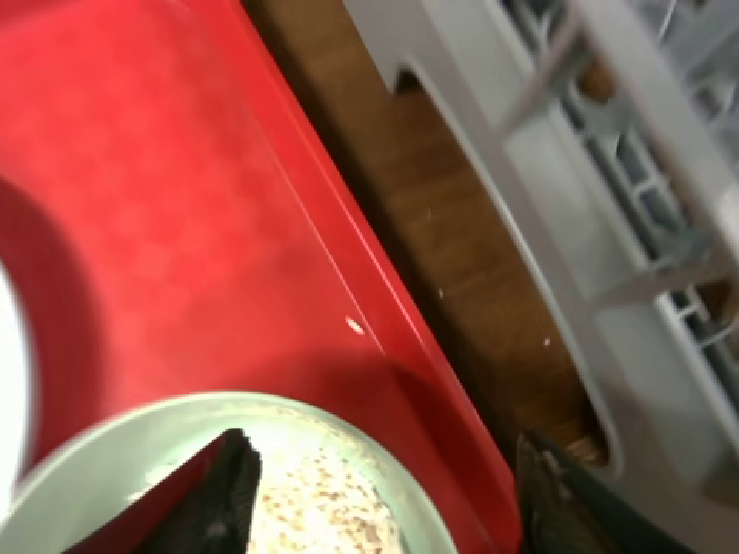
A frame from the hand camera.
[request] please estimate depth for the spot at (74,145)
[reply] 184 millimeters
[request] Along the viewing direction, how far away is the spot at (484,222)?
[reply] 183 millimeters
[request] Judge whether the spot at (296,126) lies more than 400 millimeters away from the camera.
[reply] No
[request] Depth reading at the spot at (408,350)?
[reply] 164 millimeters
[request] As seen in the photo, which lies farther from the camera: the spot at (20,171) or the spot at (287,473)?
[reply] The spot at (20,171)
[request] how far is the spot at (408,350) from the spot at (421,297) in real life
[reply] 22 millimeters
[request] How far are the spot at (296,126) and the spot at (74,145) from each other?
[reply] 83 millimeters
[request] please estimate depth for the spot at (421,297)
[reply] 178 millimeters
